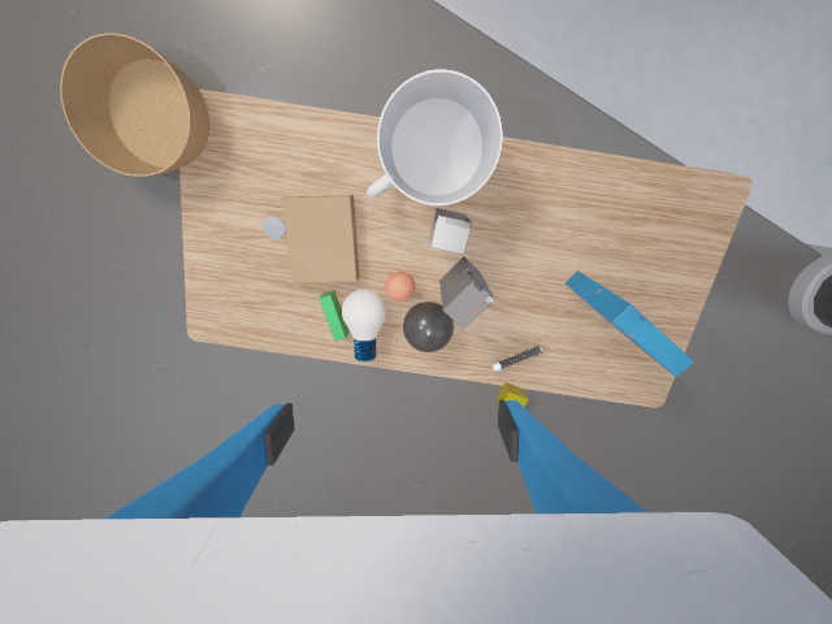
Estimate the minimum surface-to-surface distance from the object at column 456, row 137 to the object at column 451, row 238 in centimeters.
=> 1
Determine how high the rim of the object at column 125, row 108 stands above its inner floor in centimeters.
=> 5
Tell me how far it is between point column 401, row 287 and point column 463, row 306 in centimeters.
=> 10
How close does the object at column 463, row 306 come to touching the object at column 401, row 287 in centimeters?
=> 3
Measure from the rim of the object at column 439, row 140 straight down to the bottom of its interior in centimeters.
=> 9
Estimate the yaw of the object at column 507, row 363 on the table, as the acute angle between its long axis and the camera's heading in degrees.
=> 60
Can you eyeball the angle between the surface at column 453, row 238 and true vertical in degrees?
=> 90
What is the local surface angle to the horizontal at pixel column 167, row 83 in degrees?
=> 0
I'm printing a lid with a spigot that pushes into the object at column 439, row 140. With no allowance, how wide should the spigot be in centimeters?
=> 10
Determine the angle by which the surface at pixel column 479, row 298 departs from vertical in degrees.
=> 89
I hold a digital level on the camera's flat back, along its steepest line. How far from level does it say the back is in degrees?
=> 19
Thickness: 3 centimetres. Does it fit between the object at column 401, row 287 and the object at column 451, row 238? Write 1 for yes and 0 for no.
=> 1
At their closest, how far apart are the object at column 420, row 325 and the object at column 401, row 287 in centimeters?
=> 1
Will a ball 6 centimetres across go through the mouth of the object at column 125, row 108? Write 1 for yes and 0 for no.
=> 1
